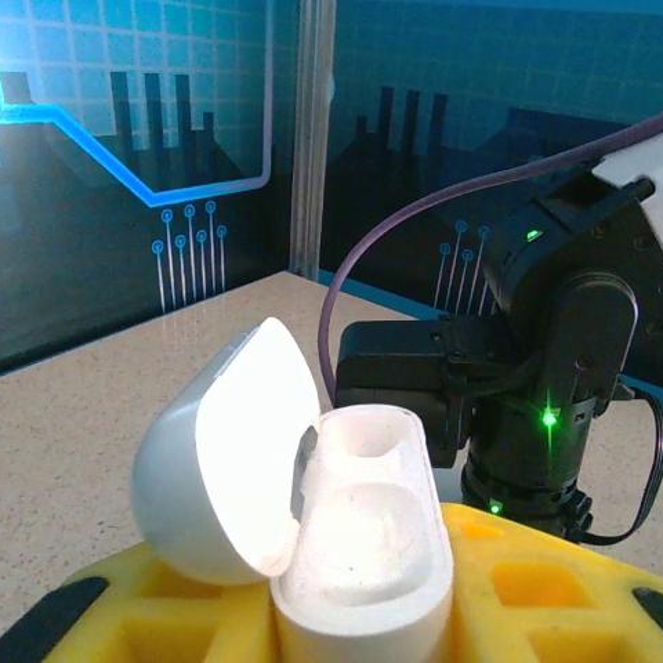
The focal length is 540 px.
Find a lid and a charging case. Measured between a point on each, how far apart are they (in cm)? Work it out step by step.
Lid: pixel (213, 473), depth ≈ 5.3 cm
Charging case: pixel (258, 486), depth ≈ 6.2 cm
Gap in the image plane ≈ 0.5 cm
Depth gap = 6.2 − 5.3 = 0.9 cm
Total distance = √(gap in the image plane² + depth gap²) = √(0.5² + 0.9²) = 1.0 cm
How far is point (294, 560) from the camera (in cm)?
6.3
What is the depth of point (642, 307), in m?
0.210
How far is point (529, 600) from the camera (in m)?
0.065
